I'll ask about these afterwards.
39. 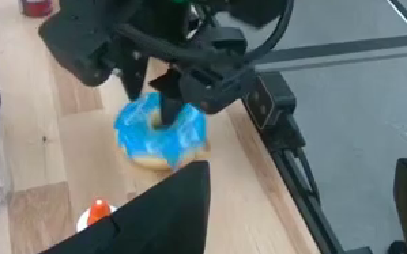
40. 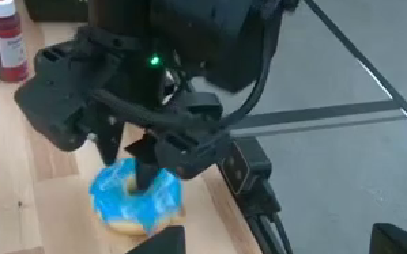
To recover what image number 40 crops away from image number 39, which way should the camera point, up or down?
down

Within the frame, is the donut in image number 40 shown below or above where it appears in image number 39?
below

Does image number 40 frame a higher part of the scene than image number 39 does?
yes

